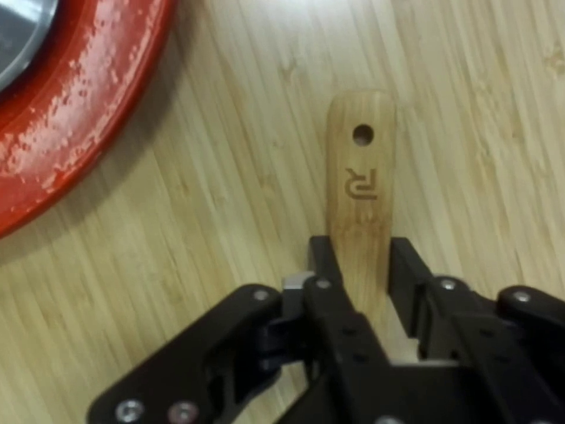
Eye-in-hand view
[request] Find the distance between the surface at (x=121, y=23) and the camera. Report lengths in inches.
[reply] Approx. 6.0 inches.
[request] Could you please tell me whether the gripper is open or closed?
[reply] The gripper's jaws appear to be partly open, with one on each side of a wooden handle.
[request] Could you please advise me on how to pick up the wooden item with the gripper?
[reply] Grip the flat wooden handle by its two long sides, then lift it gently.
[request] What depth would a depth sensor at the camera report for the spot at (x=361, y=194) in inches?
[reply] Approx. 6.2 inches.
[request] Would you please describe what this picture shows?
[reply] A black robotic gripper is positioned around a flat wooden handle with a hole and a dark logo, on a light wood-grain surface with part of a round red object at the upper left.
